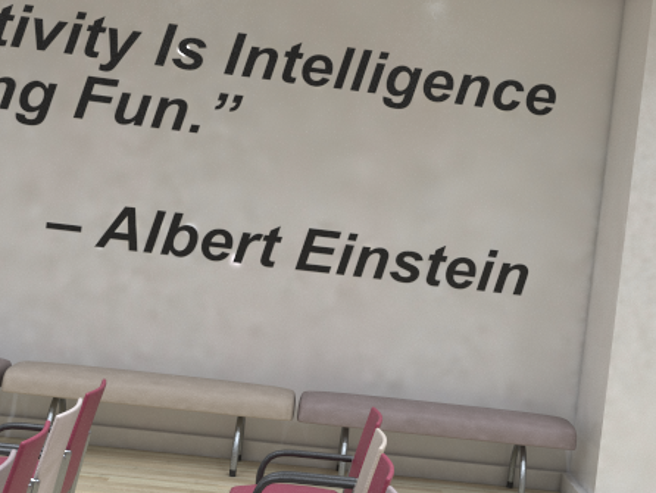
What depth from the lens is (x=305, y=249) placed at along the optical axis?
29.4 ft

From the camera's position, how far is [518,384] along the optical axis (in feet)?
29.6

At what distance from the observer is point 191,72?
893 centimetres

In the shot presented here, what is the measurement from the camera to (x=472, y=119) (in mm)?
8941

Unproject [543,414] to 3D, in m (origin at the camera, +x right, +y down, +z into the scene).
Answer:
(1.50, 1.17, 9.02)

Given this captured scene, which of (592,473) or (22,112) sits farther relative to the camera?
(22,112)

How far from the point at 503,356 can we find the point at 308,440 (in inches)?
57.3

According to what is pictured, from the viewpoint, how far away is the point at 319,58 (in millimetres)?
8923

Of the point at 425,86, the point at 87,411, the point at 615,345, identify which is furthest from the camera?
the point at 425,86

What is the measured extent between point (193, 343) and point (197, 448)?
70 centimetres

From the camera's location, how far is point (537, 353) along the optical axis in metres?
9.00

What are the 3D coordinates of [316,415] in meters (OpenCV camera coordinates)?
(-0.06, 1.08, 8.43)

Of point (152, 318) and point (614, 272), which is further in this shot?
point (152, 318)

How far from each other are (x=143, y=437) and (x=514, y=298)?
8.77 ft

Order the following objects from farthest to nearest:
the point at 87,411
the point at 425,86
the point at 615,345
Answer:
the point at 425,86
the point at 615,345
the point at 87,411

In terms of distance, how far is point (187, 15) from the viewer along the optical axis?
29.3 feet

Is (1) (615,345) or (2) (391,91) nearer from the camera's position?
(1) (615,345)

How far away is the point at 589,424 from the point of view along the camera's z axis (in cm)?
855

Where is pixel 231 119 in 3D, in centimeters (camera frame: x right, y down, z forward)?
(-65, -86, 894)

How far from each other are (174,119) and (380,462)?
4484mm

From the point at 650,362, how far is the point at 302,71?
9.99ft

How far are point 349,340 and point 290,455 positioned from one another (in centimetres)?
293

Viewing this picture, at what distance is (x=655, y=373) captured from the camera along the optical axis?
26.8 ft
